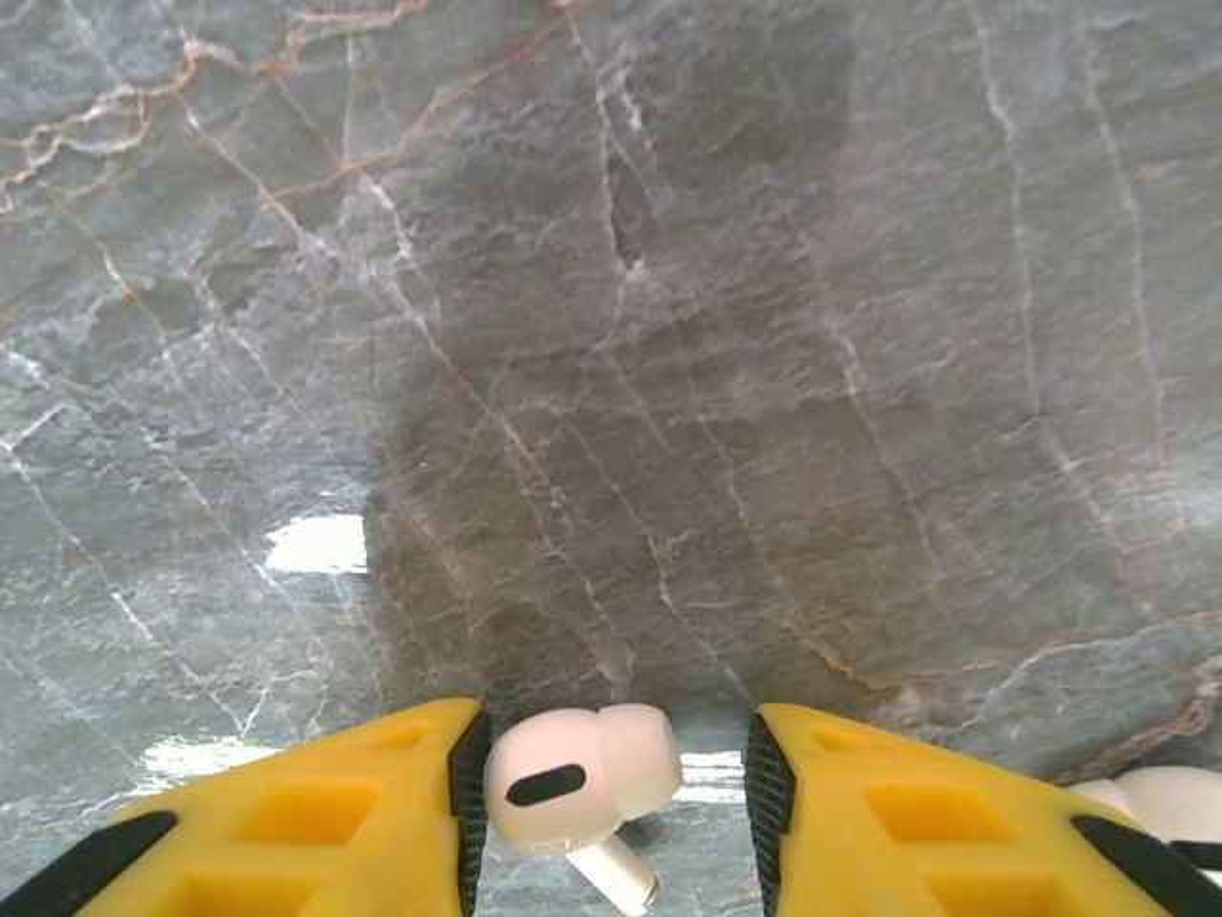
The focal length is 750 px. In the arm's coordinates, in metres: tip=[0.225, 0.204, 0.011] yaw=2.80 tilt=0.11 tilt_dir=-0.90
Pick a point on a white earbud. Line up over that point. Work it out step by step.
White earbud: pixel (569, 774)
Spot straight below the gripper: (621, 733)
Gap right in the picture ≈ -0.004 m
Gap up in the picture ≈ 0.005 m (as if seen from straight overhead; perspective puts the point's pixel below the landing spot)
Picture right, in the arm's axes = (cos(yaw), sin(yaw)) = (cos(2.80), sin(2.80)) = (-0.942, 0.335)
Picture up, in the arm's axes = (-sin(yaw), cos(yaw)) = (-0.335, -0.942)
Move = gap right × picture right + gap up × picture up = -0.004 × (-0.942, 0.335) + 0.005 × (-0.335, -0.942) = (0.002, -0.006) m
Goal = tip + move = (0.225, 0.204) + (0.002, -0.006) = (0.227, 0.198) m
Length of the move = √(0.002² + (-0.006)²) = 0.006 m
Already lined up (within 0.02 m)? 0.006 < 0.02, so yes
